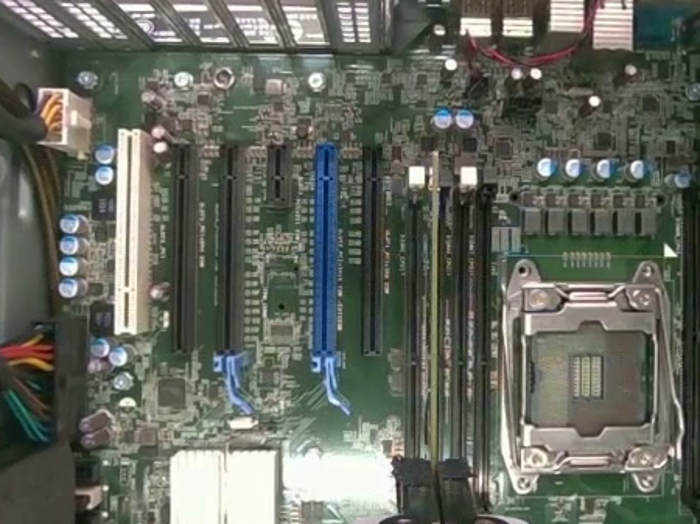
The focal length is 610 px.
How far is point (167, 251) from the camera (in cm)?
26.5
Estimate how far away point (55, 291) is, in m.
0.263
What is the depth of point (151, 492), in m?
0.264
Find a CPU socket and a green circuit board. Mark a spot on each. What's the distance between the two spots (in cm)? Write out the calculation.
CPU socket: pixel (588, 392), depth ≈ 27.0 cm
Green circuit board: pixel (585, 229), depth ≈ 27.1 cm
Offset in the image plane ≈ 7.2 cm
Depth offset = 27.1 - 27.0 = 0.1 cm
Straight-line distance = sqrt(offset in the image plane^2 + depth offset^2) = sqrt(7.2^2 + 0.1^2) = 7.2 cm
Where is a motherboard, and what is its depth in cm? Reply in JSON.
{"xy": [347, 266], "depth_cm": 26.9}
